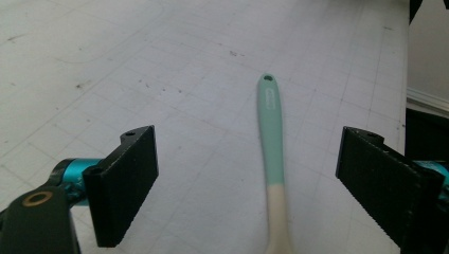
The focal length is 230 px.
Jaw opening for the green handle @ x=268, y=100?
1.7 cm
